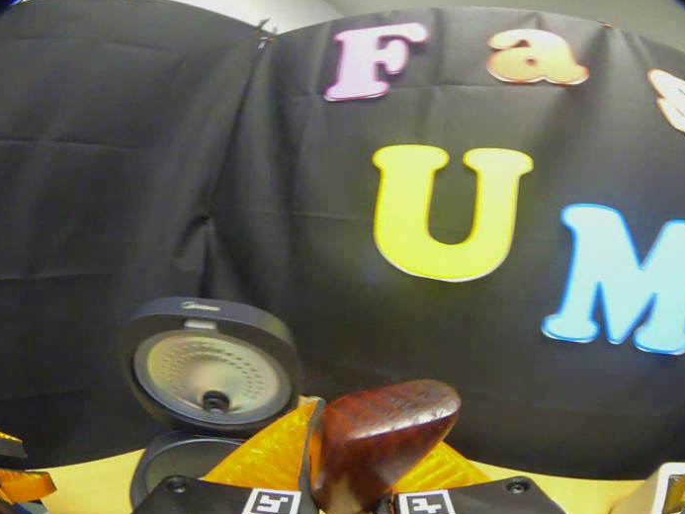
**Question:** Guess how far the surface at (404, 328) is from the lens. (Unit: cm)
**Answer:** Roughly 66.1 cm

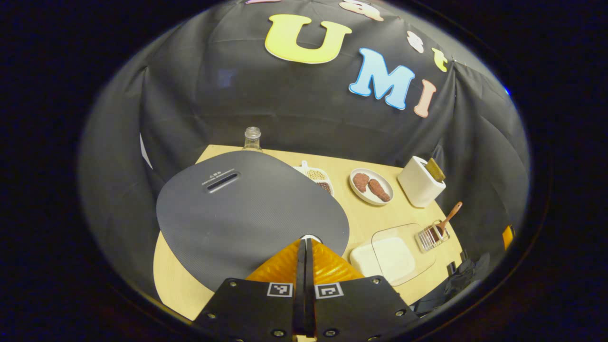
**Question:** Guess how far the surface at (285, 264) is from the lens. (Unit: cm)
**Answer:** Roughly 9.9 cm

